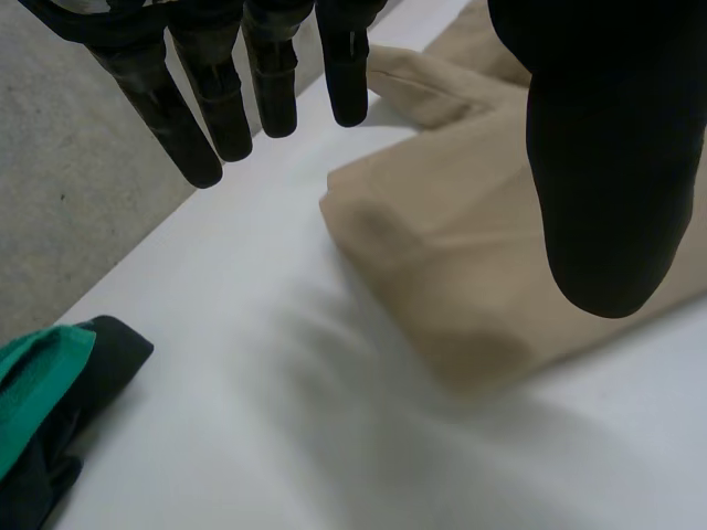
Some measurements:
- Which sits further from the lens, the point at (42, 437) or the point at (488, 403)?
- Farther: the point at (42, 437)
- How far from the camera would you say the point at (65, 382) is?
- I'd say 257mm.
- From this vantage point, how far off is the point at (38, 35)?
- 465mm.
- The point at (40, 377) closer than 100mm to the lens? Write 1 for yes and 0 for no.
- 0
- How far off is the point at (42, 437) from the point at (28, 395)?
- Around 44mm, point to point.
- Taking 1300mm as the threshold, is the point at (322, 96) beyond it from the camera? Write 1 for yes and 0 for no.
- 0
